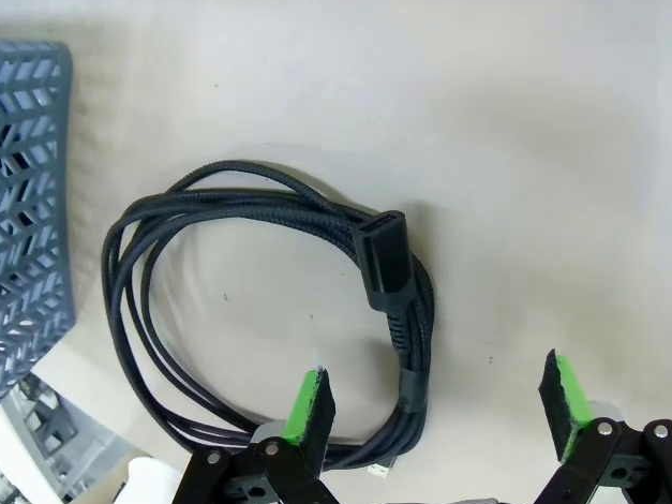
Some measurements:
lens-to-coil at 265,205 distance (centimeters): 15.1
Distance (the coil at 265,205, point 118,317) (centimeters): 10.9
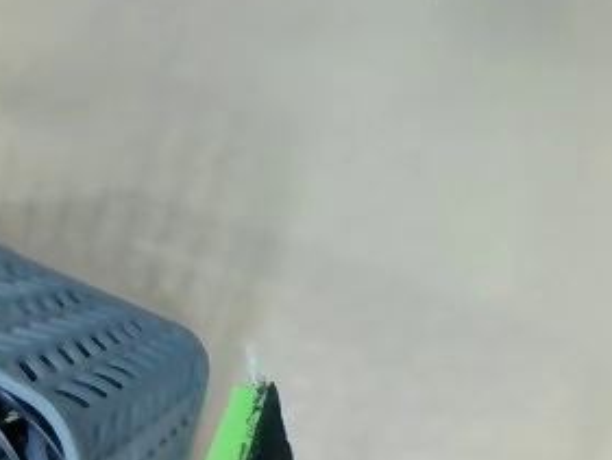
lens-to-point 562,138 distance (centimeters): 28.7
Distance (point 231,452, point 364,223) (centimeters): 19.8
